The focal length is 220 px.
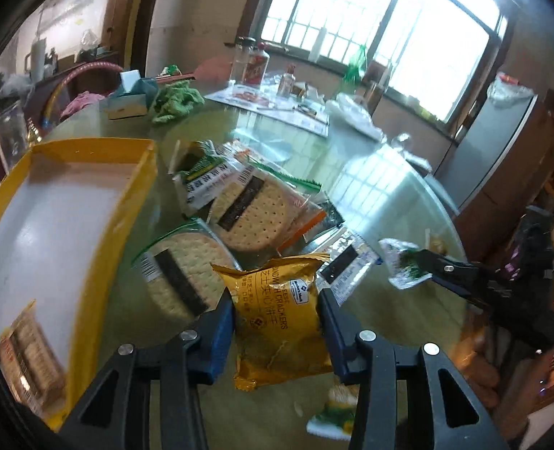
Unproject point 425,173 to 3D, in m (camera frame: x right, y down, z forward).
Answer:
(0.519, -0.189, 0.643)

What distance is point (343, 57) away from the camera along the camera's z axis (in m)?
1.302

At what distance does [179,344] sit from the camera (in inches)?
2.65

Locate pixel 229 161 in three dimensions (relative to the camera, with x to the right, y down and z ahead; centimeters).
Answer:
(-5.3, -7.2, 23.9)

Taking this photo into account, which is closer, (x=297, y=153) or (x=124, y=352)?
(x=124, y=352)

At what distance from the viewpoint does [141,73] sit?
1.209 metres

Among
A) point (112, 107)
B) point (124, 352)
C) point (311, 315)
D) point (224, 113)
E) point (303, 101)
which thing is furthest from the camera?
point (303, 101)

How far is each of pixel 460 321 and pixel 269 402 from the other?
34.4cm

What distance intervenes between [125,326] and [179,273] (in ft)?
0.275

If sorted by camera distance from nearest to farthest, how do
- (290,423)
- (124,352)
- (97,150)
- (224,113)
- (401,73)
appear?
(124,352) → (290,423) → (97,150) → (224,113) → (401,73)

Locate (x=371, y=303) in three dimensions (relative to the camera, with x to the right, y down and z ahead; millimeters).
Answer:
(117, 96, 246)

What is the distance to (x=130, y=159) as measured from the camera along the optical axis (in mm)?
214

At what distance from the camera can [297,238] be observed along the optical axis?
0.729ft

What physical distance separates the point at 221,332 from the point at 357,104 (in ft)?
2.679

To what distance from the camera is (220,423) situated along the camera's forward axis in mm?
124

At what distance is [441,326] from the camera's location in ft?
0.803

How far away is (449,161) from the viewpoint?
125.5 cm

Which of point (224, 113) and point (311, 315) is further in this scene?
point (224, 113)

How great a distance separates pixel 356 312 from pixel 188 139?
35.4 cm

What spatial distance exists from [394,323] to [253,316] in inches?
8.82

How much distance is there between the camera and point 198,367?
61 mm

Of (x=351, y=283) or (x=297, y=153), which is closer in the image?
(x=351, y=283)

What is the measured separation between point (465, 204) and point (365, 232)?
1.262 metres
